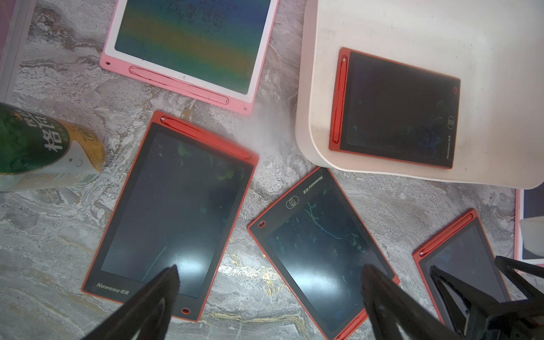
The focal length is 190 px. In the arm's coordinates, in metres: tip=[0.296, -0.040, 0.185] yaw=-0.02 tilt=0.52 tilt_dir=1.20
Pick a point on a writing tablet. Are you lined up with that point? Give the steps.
Writing tablet: pixel (176, 210)
Where the gripper would land: (245, 208)
Error right in the picture ≈ -0.089 m
Error up in the picture ≈ 0.000 m
Picture right, in the arm's axes = (cos(yaw), sin(yaw)) = (cos(-0.02), sin(-0.02)) = (1.000, -0.020)
Picture up, in the arm's axes = (-sin(yaw), cos(yaw)) = (0.020, 1.000)
Move = error right × picture right + error up × picture up = -0.089 × (1.000, -0.020) + 0.000 × (0.020, 1.000) = (-0.089, 0.002) m
Goal = tip + move = (0.296, -0.040) + (-0.089, 0.002) = (0.207, -0.038) m
Length of the move = √((-0.089)² + 0.002²) = 0.089 m
Lined up (within 0.02 m)? 0.089 ≥ 0.02, so no
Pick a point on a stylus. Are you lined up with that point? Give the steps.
Stylus: pixel (340, 91)
Where the gripper would land: (245, 208)
Error right in the picture ≈ 0.138 m
Error up in the picture ≈ 0.157 m
Picture right, in the arm's axes = (cos(yaw), sin(yaw)) = (cos(-0.02), sin(-0.02)) = (1.000, -0.020)
Picture up, in the arm's axes = (-sin(yaw), cos(yaw)) = (0.020, 1.000)
Move = error right × picture right + error up × picture up = 0.138 × (1.000, -0.020) + 0.157 × (0.020, 1.000) = (0.141, 0.154) m
Goal = tip + move = (0.296, -0.040) + (0.141, 0.154) = (0.437, 0.114) m
Length of the move = √(0.141² + 0.154²) = 0.209 m
Lined up (within 0.02 m)? 0.209 ≥ 0.02, so no
